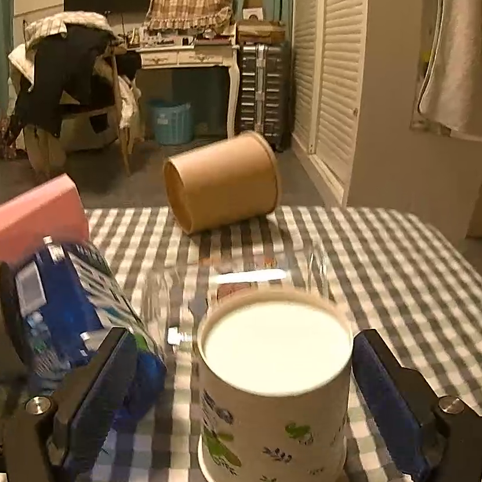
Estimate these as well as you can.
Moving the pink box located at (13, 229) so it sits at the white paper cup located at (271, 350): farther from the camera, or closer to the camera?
Closer
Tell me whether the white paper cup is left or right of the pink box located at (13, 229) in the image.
Right
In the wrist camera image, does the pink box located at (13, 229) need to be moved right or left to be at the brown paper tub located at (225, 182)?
Right
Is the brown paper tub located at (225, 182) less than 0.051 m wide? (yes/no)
No
